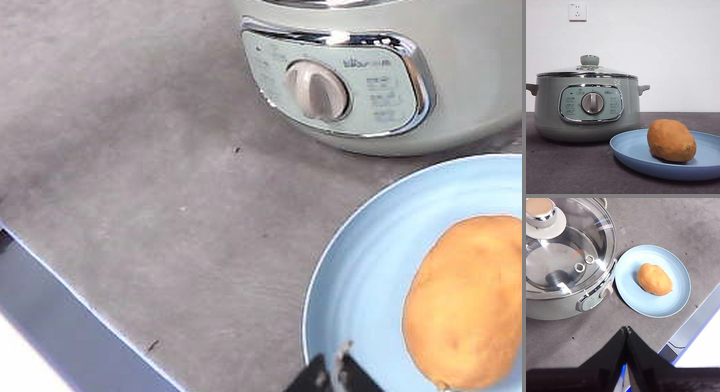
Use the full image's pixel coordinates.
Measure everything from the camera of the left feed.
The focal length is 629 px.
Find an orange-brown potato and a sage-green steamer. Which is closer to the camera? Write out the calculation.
Orange-brown potato: at (473, 302), depth ≈ 29.3 cm
Sage-green steamer: at (491, 70), depth ≈ 34.8 cm
Compare the depths: 29.3 < 34.8
Answer: orange-brown potato
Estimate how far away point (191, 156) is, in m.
0.489
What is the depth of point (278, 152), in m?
0.465
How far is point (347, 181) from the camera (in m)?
0.432
